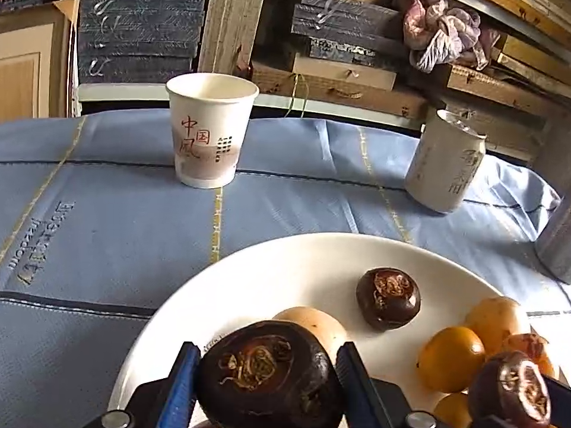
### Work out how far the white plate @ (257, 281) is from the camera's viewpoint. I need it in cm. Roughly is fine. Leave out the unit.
20

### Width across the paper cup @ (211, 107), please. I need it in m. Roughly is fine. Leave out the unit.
0.06

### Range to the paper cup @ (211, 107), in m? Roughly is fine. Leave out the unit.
0.24

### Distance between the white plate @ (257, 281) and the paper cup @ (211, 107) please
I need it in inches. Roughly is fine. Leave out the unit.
5

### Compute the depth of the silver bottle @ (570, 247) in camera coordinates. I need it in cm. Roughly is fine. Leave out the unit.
28

